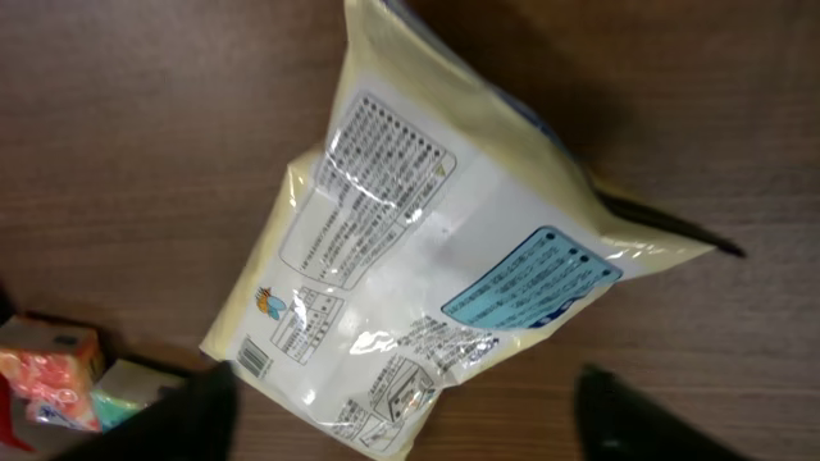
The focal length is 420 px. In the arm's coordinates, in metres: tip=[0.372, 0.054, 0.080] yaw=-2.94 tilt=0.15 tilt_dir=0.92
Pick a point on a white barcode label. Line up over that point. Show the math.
White barcode label: at (251, 357)
Going straight down, the gripper lands at: (423, 255)
Error right in the image ~ -0.076 m
Error up in the image ~ -0.065 m
Image right, in the arm's axes = (cos(yaw), sin(yaw)) = (cos(-2.94), sin(-2.94)) = (-0.980, -0.200)
Image up, in the arm's axes = (-sin(yaw), cos(yaw)) = (0.200, -0.980)
Move = error right * image right + error up * image up = -0.076 * (-0.980, -0.200) + (-0.065) * (0.200, -0.980) = (0.061, 0.079) m
Target = tip + move = (0.372, 0.054) + (0.061, 0.079) = (0.433, 0.133) m
Length of the move = sqrt(0.061**2 + 0.079**2) = 0.100 m
Lined up to begin with (within 0.02 m)? 0.100 >= 0.02, so no
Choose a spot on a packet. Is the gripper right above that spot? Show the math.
Packet: at (445, 238)
Going straight down, the gripper lands at: (423, 255)
Error right in the image ~ 0.007 m
Error up in the image ~ 0.008 m
Image right, in the arm's axes = (cos(yaw), sin(yaw)) = (cos(-2.94), sin(-2.94)) = (-0.980, -0.200)
Image up, in the arm's axes = (-sin(yaw), cos(yaw)) = (0.200, -0.980)
Move = error right * image right + error up * image up = 0.007 * (-0.980, -0.200) + 0.008 * (0.200, -0.980) = (-0.005, -0.009) m
Target = tip + move = (0.372, 0.054) + (-0.005, -0.009) = (0.367, 0.045) m
Length of the move = sqrt((-0.005)**2 + (-0.009)**2) = 0.010 m
Lined up (within 0.02 m)? 0.010 < 0.02, so yes
